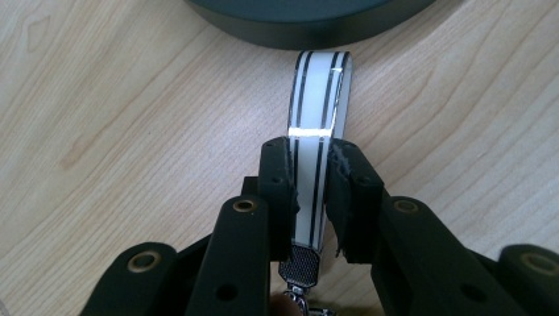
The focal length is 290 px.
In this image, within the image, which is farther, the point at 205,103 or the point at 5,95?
the point at 5,95

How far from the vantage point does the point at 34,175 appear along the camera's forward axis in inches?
5.89

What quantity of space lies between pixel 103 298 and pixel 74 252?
126 millimetres

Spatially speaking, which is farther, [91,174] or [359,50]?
[91,174]

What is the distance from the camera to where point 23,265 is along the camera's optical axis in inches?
6.10

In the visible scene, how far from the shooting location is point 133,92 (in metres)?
0.133

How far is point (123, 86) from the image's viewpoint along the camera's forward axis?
134 mm

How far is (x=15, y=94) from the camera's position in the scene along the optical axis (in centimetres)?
14.9

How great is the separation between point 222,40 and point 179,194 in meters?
0.071

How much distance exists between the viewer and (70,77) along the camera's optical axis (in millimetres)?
141

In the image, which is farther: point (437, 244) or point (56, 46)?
point (56, 46)

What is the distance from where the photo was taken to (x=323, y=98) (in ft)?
0.325

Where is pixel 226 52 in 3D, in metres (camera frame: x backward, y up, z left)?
(-0.122, 0.045, 0.023)

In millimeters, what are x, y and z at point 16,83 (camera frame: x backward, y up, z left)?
(-148, 39, 137)

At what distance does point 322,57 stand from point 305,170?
0.041m

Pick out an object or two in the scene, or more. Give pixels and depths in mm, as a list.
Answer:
- strap [318,119]: 88 mm

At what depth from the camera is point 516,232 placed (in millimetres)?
103

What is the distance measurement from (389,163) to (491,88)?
0.044 meters
